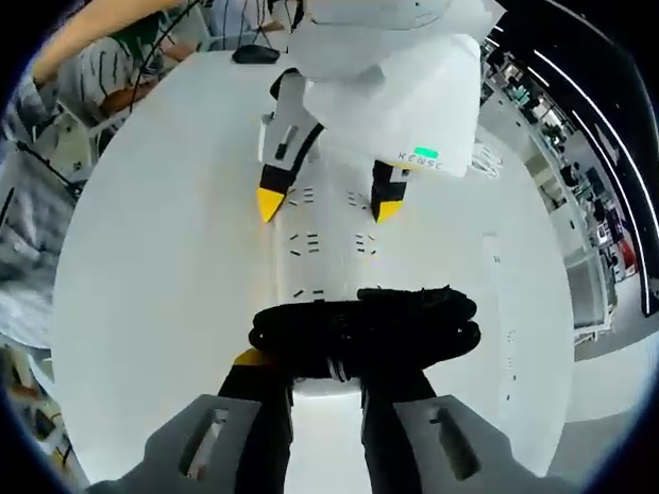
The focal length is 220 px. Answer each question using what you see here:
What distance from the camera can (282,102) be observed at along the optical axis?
0.103 metres

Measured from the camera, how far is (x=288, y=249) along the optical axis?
0.568ft

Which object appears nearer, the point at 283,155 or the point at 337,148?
the point at 283,155

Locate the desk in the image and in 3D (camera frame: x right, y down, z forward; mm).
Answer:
(149, 271), at (-161, 21, 152)

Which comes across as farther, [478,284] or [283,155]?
[478,284]

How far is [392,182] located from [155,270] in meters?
0.223

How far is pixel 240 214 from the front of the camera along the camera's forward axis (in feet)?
0.653

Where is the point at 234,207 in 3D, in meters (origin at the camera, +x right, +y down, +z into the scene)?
(-0.091, -0.038, 0.199)

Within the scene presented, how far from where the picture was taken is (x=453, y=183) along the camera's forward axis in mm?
324

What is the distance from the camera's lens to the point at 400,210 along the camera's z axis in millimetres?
258

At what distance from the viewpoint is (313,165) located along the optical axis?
0.210 m

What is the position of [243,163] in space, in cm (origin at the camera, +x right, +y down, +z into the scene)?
(-9.4, -9.2, 22.1)

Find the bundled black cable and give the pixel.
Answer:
(362,322)

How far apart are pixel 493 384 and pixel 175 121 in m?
0.574

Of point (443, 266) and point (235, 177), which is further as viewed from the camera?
point (443, 266)

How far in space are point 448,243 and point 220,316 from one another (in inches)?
10.67

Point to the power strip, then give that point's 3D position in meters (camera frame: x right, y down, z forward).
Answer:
(331,223), at (0.001, -0.020, 0.187)

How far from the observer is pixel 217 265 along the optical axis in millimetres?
175

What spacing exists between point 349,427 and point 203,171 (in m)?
0.291

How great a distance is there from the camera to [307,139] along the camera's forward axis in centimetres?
12.6
